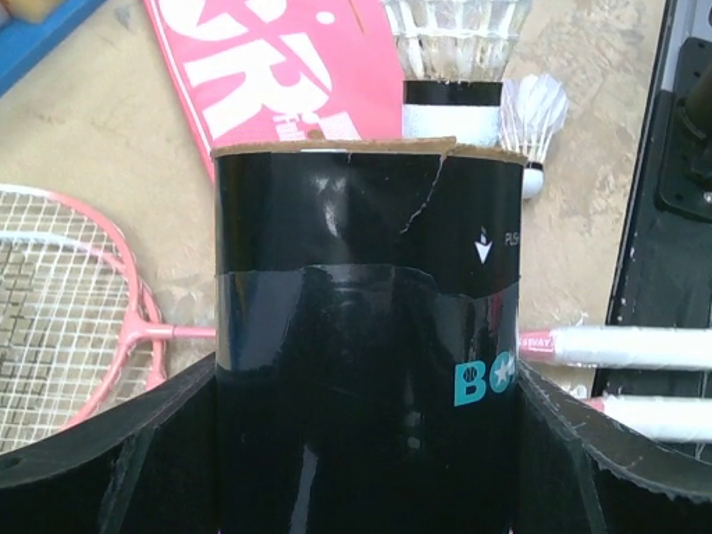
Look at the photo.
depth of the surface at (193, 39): 440 mm
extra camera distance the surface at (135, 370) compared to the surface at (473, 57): 214 mm
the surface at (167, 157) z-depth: 414 mm
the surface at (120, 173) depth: 408 mm
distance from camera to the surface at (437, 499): 97 mm
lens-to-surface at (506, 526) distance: 112 mm
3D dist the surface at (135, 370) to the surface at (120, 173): 155 mm
